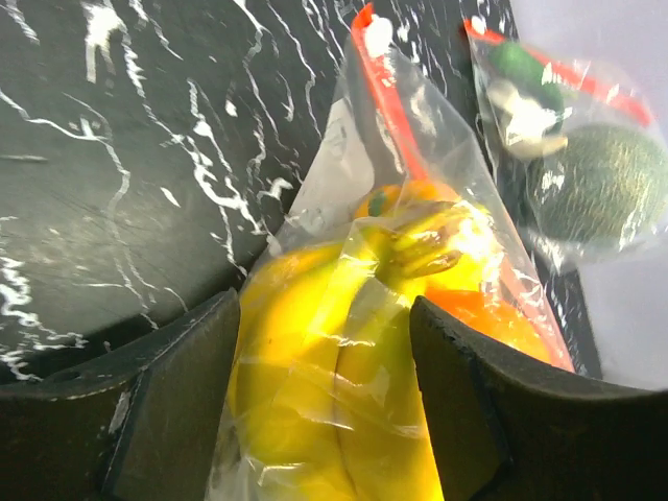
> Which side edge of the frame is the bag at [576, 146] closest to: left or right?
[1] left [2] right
2
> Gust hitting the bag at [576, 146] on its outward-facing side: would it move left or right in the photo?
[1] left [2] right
1
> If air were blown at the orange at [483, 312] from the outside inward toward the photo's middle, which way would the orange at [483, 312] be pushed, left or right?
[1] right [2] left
2
